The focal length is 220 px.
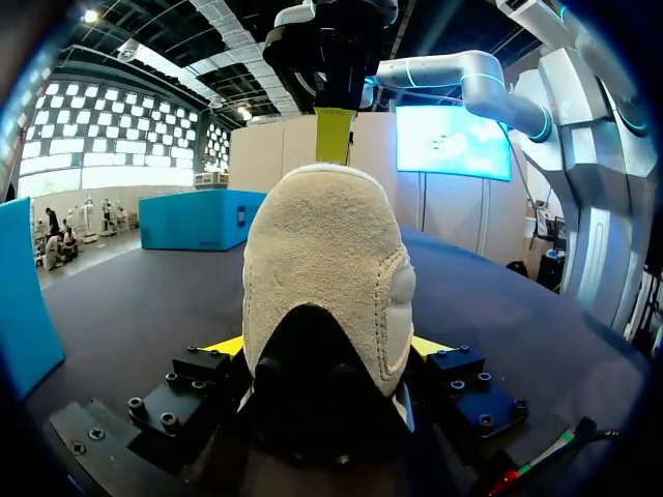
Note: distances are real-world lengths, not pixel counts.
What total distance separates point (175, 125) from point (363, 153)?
6.525 m

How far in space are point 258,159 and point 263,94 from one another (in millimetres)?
4839

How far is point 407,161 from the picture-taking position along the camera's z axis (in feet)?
5.679

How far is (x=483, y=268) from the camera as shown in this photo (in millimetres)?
373

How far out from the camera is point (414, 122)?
159.7 cm

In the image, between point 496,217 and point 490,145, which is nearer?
point 490,145

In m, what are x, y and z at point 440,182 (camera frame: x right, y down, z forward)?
(1.199, -0.765, 2.057)

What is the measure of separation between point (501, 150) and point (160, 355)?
2097mm

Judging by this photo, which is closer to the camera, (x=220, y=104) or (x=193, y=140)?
(x=220, y=104)

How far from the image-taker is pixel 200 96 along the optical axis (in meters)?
4.607

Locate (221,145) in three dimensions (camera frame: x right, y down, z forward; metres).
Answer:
(-3.869, -3.872, 6.456)

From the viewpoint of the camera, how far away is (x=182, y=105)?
463.4 cm

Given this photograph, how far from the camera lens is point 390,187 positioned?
2.162 metres

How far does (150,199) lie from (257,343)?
1.932 ft

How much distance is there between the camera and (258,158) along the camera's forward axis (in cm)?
240.3

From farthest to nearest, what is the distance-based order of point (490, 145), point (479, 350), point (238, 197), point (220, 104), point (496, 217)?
point (220, 104) → point (496, 217) → point (490, 145) → point (238, 197) → point (479, 350)

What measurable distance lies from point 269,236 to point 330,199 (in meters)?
0.027

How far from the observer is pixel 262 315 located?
7.6cm

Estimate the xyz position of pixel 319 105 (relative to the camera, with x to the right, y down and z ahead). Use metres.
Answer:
(-0.006, -0.094, 0.116)

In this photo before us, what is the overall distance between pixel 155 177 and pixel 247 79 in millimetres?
3811

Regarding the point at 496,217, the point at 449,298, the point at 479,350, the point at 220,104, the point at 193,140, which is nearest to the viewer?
the point at 479,350

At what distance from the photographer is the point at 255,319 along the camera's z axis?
76mm

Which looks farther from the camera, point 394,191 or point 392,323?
point 394,191
